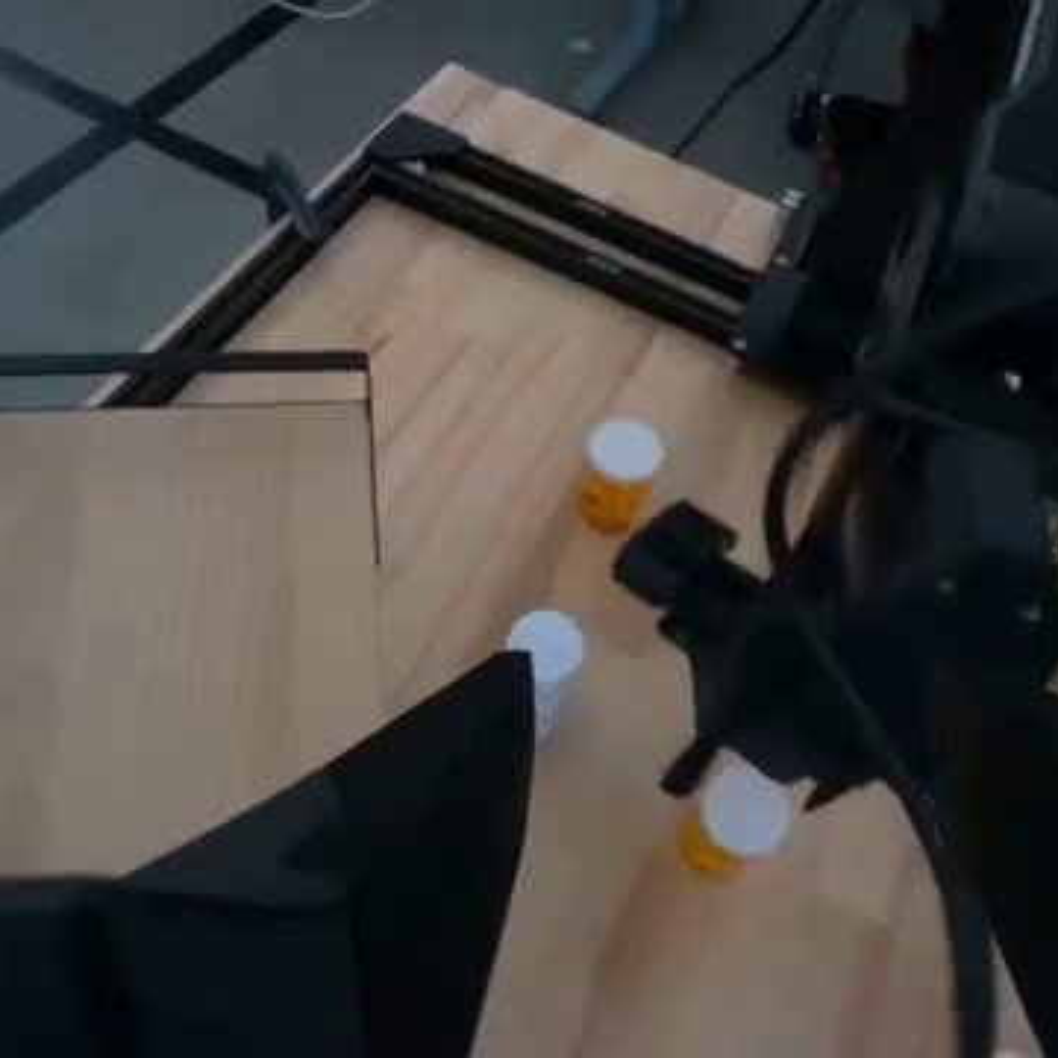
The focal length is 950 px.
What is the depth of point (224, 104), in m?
2.02
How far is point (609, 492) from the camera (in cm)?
57.8
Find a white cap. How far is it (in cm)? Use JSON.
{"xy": [624, 445], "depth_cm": 57.1}
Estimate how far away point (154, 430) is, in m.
0.42
